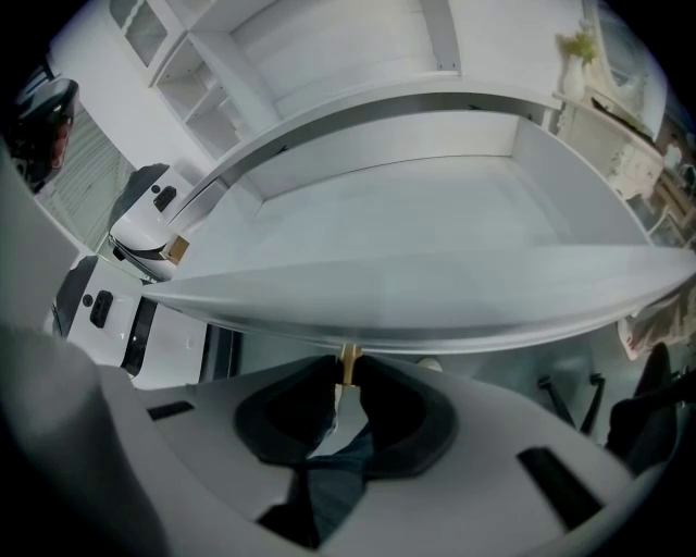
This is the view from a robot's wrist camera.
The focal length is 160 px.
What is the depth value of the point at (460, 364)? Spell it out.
five hundred seventy-five millimetres
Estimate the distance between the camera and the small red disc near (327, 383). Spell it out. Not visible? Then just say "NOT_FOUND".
NOT_FOUND
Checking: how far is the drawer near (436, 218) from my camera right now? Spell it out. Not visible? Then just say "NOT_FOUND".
one hundred sixty-five millimetres
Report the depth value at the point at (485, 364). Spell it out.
five hundred thirty-two millimetres
